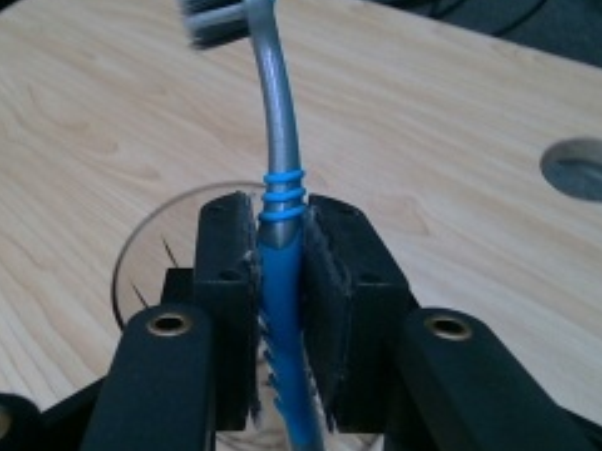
Where in the image do you see a toothbrush, and how far from the camera (in cm)? It may not be in the frame, in which case answer 'skip'.
=> (279, 299), 9.7 centimeters
